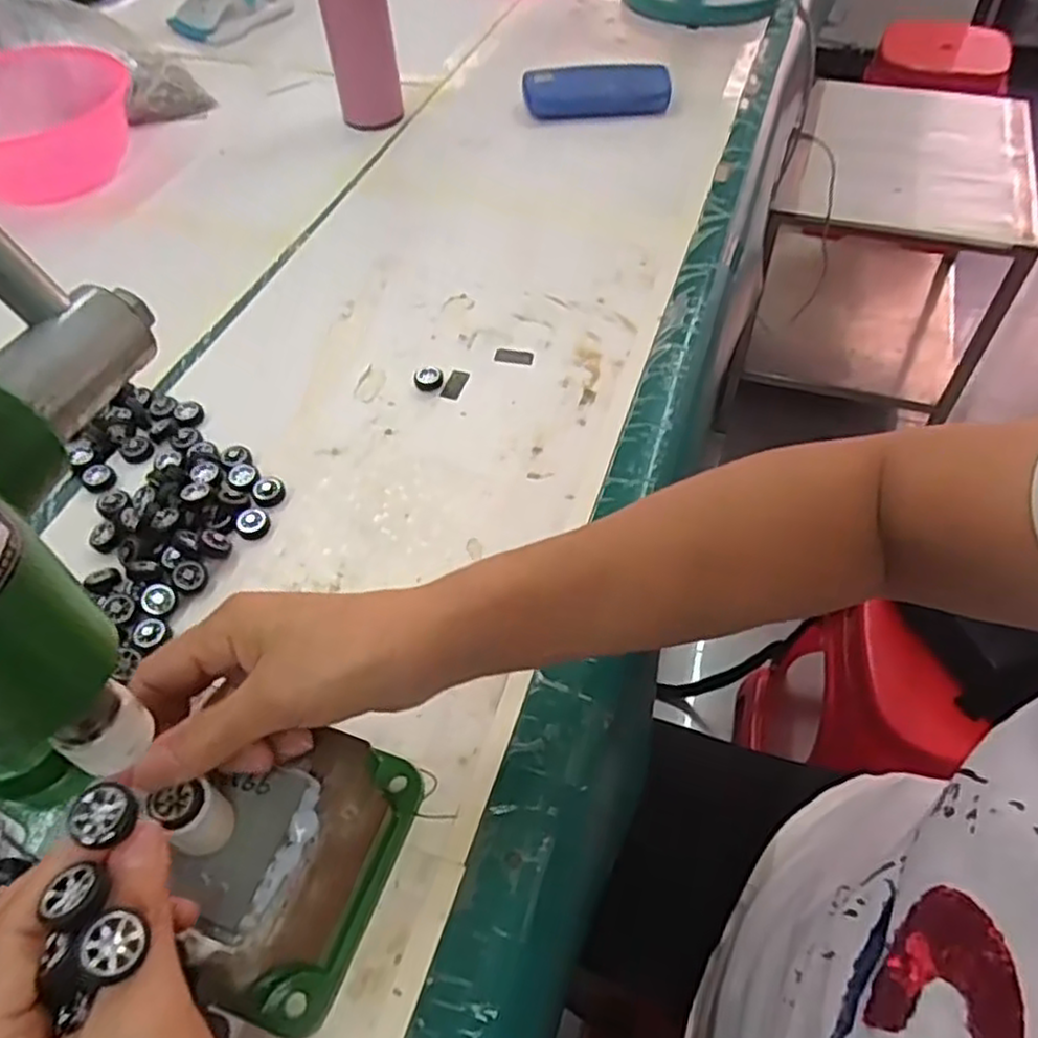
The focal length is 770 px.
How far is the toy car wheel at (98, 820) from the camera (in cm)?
24.7
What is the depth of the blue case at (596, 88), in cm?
79.6
